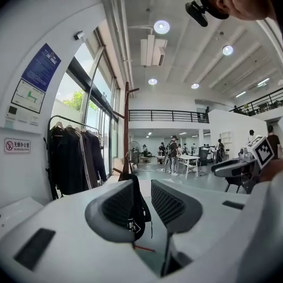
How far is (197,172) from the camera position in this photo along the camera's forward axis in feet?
8.619

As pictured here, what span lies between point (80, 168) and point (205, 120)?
7.148m

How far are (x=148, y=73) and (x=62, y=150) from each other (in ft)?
18.943

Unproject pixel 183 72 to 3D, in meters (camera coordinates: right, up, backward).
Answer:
(2.659, 4.388, -4.040)

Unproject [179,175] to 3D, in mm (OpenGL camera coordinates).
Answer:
(1516, -1345, -3003)

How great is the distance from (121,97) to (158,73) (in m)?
2.762

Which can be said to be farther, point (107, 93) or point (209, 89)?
point (209, 89)

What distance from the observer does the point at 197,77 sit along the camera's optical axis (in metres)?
4.169

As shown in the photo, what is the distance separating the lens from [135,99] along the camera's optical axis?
534.6 centimetres

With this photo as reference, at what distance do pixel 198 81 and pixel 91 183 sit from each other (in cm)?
745.0

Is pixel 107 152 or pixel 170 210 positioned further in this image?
pixel 107 152

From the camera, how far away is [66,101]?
41.31 inches

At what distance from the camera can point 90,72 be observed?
1.527 m

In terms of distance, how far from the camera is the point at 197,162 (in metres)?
2.681

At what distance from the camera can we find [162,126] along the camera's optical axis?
525.8 centimetres

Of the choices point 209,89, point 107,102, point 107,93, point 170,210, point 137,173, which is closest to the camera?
point 170,210

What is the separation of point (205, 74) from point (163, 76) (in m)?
2.789

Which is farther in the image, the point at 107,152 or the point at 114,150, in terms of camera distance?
the point at 114,150

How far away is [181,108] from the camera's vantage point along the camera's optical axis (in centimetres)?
521.3

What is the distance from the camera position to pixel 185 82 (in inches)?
202.57

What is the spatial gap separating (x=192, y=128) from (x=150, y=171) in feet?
13.487

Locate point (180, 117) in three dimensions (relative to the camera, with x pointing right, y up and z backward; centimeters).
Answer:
(264.6, 162.9, -525.1)

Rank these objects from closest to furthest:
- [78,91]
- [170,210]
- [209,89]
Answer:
[170,210] → [78,91] → [209,89]
